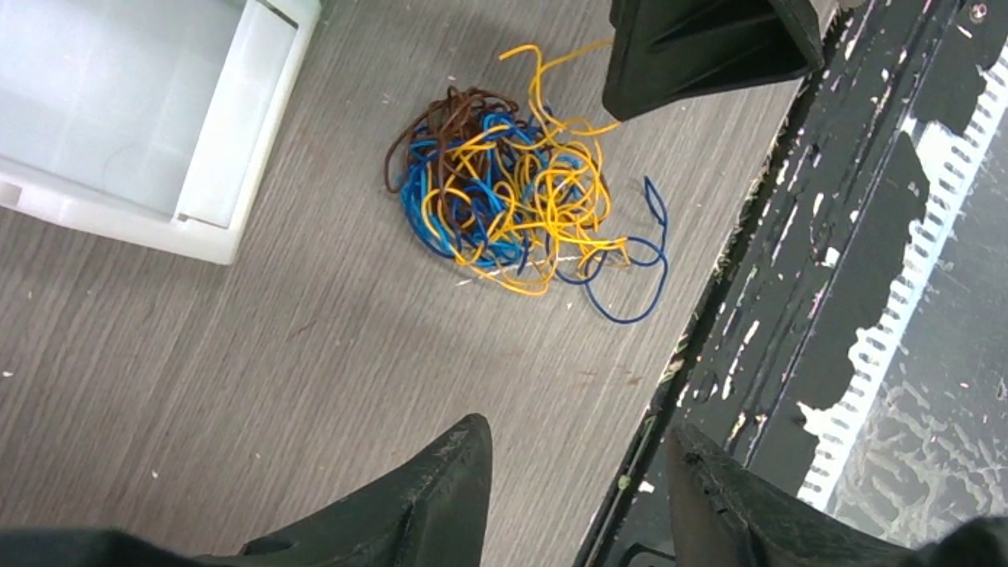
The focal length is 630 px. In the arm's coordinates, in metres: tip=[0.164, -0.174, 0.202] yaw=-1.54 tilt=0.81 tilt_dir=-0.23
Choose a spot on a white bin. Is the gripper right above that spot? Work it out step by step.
White bin: at (131, 90)
Where the gripper would land: (487, 351)
Error right in the picture ≈ -0.155 m
Error up in the picture ≈ 0.119 m
Picture right, in the arm's axes = (cos(yaw), sin(yaw)) = (cos(-1.54), sin(-1.54)) = (0.031, -1.000)
Picture up, in the arm's axes = (-sin(yaw), cos(yaw)) = (1.000, 0.031)
Move = error right × picture right + error up × picture up = -0.155 × (0.031, -1.000) + 0.119 × (1.000, 0.031) = (0.114, 0.159) m
Goal = tip + move = (0.164, -0.174) + (0.114, 0.159) = (0.278, -0.015) m
Length of the move = √(0.114² + 0.159²) = 0.196 m
Lined up (within 0.02 m)? 0.196 ≥ 0.02, so no
